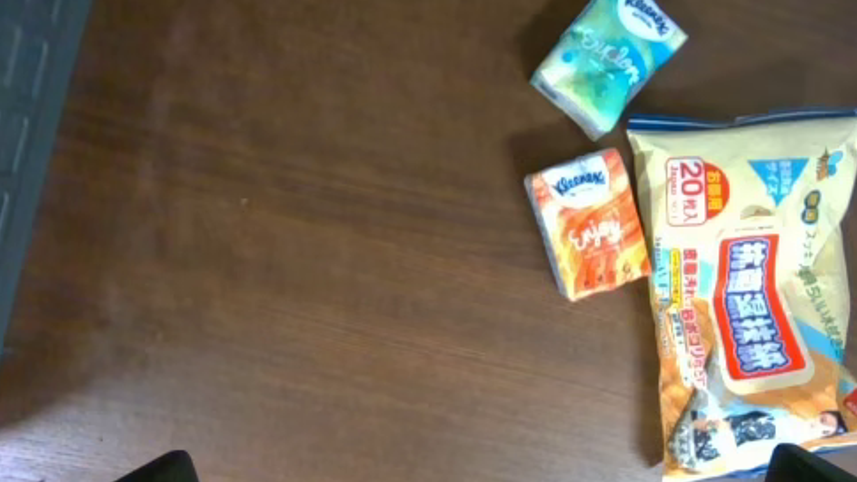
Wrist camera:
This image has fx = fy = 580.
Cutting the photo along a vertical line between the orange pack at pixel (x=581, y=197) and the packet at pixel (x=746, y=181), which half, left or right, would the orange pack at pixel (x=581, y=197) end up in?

left

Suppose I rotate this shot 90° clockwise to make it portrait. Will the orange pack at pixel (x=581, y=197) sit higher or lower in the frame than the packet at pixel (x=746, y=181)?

higher

